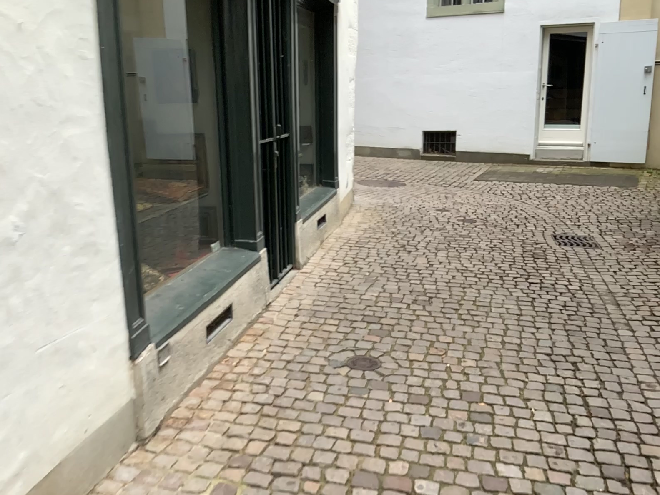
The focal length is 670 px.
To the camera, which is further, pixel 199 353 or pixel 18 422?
pixel 199 353

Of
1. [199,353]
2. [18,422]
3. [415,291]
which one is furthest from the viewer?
[415,291]

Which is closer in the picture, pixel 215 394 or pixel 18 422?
pixel 18 422

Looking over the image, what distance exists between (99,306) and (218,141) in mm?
1842

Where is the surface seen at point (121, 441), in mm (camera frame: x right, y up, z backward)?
(-819, -762, -2590)

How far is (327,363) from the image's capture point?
11.7ft

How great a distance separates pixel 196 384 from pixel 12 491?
134 cm

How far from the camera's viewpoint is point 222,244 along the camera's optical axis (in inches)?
165

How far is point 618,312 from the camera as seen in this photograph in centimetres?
446

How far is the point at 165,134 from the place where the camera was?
406 centimetres

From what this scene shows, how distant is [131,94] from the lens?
3.97 m

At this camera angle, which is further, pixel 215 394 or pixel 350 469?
pixel 215 394

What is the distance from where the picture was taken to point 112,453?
2523mm

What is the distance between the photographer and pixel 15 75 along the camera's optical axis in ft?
6.32

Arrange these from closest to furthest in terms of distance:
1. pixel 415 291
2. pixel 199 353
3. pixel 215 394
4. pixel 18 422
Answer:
pixel 18 422, pixel 215 394, pixel 199 353, pixel 415 291

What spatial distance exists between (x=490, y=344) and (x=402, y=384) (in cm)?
80

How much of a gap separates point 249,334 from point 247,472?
148 centimetres

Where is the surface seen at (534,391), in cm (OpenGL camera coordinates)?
(99, -70, -330)

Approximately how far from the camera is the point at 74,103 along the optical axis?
2242 mm

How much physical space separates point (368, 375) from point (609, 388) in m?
1.18

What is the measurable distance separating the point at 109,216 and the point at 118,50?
646 mm

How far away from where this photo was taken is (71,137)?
223 cm

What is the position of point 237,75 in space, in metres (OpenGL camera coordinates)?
(-0.56, 1.05, -4.04)
